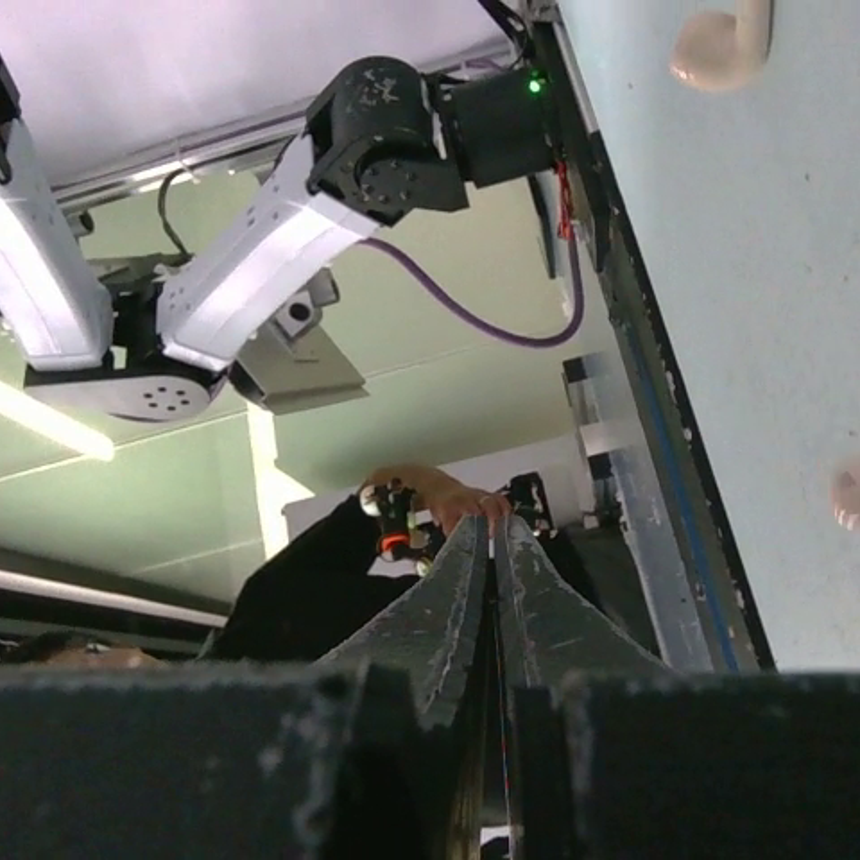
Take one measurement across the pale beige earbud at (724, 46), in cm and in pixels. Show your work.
Actual size ≈ 1.9 cm
Edges: (674, 46), (767, 46)
Apparent size = 767 − 674 = 93 px
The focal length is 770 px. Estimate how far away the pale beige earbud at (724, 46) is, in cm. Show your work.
Distance = focal length × actual size / apparent size = 770 × 1.9 / 93 = 15.7 cm
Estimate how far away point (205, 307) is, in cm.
54.2
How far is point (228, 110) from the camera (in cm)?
78.0
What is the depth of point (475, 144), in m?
0.458
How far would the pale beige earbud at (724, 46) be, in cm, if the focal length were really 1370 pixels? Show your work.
Distance = focal length × actual size / apparent size = 1370 × 1.9 / 93 = 28.0 cm
